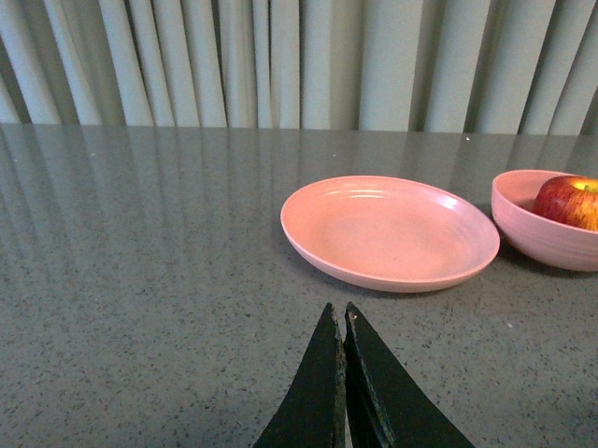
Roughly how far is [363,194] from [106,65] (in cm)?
56.1

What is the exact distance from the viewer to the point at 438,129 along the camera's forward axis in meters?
0.736

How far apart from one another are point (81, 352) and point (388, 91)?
63.7 centimetres

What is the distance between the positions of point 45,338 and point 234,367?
12.8 centimetres

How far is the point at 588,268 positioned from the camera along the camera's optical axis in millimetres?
290

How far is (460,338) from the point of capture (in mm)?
247

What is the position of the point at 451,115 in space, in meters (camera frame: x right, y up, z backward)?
(0.294, 0.219, -0.714)

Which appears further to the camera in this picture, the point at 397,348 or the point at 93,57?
the point at 93,57

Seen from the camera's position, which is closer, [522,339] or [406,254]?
[522,339]

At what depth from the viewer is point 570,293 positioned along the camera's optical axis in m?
0.292

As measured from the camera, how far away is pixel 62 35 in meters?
0.627

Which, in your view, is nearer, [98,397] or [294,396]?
[294,396]

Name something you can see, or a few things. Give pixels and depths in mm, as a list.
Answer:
- bowl [537, 233]: 290 mm
- plate [389, 230]: 366 mm

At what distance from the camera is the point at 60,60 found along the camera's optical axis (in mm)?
673

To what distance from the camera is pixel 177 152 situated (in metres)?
0.586

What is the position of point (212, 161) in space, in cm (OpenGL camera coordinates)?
(-12.9, 10.2, -55.5)

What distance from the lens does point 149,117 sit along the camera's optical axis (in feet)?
2.361

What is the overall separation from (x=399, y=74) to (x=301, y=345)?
1.914 ft
